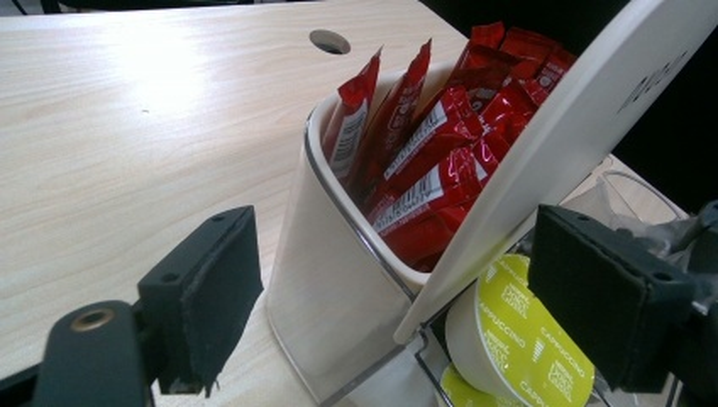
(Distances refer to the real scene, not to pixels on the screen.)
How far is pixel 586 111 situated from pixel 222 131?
0.273m

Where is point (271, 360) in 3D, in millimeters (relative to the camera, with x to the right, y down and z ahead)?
(-48, 85, 200)

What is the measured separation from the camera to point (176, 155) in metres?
0.260

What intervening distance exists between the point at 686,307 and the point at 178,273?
8.3 centimetres

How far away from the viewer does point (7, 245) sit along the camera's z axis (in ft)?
0.631

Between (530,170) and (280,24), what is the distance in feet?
1.369

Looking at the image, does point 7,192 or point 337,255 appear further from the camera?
point 7,192

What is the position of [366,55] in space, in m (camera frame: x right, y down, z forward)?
(0.009, -0.175, 0.432)

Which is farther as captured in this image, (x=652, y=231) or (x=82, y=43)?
(x=82, y=43)

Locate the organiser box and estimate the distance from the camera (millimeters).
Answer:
(339, 287), 124 millimeters

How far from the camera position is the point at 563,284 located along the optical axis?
0.255 ft

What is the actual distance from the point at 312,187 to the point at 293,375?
5.17 inches

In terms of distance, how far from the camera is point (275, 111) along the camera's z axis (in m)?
0.322

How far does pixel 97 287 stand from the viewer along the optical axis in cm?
19.3

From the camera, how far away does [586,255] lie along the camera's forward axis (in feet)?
0.233

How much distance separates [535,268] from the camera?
0.087 metres

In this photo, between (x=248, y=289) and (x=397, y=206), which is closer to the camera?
(x=248, y=289)

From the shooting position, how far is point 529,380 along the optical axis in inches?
4.52
